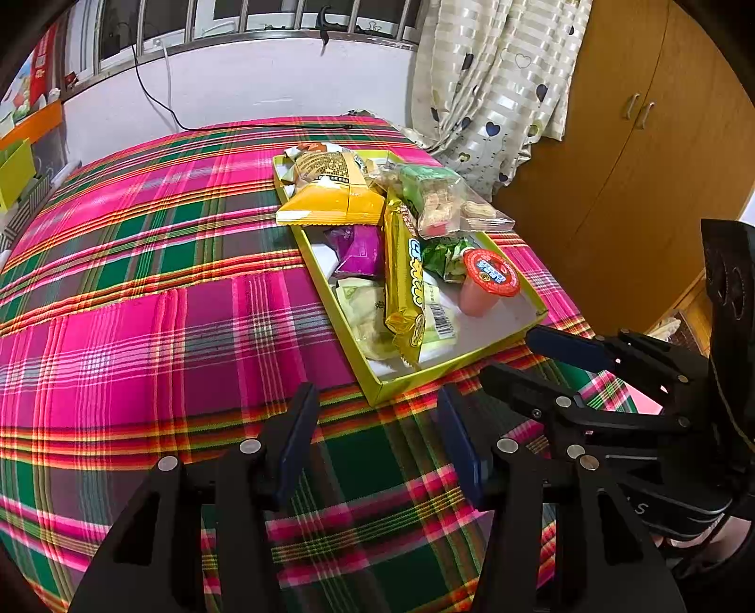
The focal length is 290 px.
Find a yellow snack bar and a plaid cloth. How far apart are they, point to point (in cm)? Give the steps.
Yellow snack bar: pixel (405, 288), depth ≈ 16.3 cm
Plaid cloth: pixel (182, 369), depth ≈ 15.6 cm
Offset across the image ≈ 15.0 cm
Depth offset = 16.3 − 15.6 = 0.7 cm
Straight-line distance = √(offset across the image² + depth offset²) = √(15.0² + 0.7²) = 15.0 cm
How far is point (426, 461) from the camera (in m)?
0.15
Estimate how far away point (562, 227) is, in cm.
80.1
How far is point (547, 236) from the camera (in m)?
0.87
